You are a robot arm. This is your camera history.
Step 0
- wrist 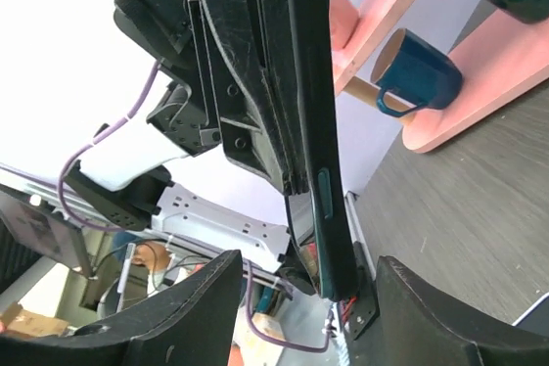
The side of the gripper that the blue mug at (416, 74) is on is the right.
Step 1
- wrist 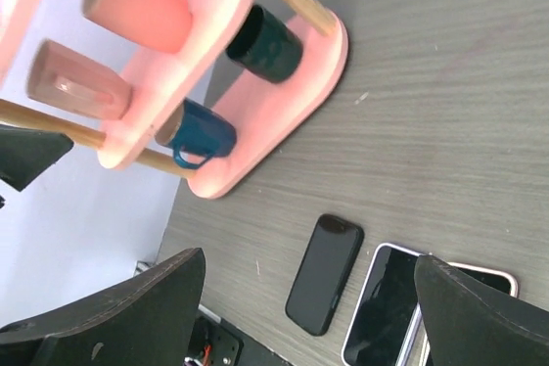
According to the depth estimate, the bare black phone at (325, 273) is 492 mm from the camera.
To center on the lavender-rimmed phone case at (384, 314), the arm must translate right.
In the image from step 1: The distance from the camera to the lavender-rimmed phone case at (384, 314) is 424 mm.
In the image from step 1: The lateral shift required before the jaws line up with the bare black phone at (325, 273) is 16 mm right.
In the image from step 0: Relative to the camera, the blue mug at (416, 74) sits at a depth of 510 mm.
